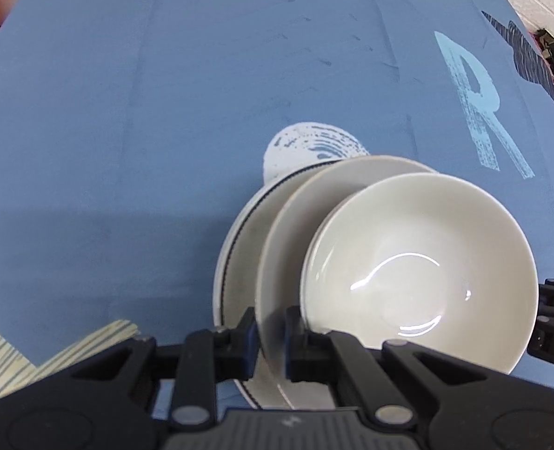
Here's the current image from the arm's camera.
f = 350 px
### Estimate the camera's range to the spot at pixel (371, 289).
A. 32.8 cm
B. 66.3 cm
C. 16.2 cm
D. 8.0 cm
C.

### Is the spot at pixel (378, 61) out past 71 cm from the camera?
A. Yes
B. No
B.

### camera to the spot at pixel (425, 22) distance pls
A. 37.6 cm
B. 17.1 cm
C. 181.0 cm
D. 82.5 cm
A.

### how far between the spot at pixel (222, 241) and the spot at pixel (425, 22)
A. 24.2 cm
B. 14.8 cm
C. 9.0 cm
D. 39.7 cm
D.

